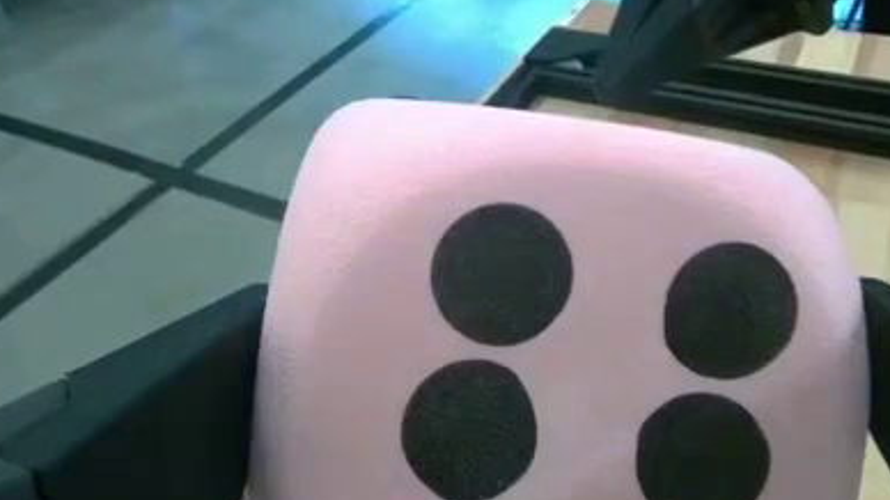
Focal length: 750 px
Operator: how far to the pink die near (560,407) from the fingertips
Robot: 0.022 m.
